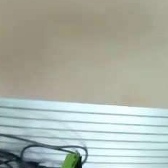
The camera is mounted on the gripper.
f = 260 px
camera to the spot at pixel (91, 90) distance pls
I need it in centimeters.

38.6 cm.

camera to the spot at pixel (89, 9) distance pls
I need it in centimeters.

31.4 cm.

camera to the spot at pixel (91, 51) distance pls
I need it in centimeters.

34.8 cm.

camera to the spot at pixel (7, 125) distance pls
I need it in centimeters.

62.0 cm.

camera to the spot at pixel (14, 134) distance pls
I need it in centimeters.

63.4 cm.

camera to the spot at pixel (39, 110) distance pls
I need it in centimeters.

59.7 cm.

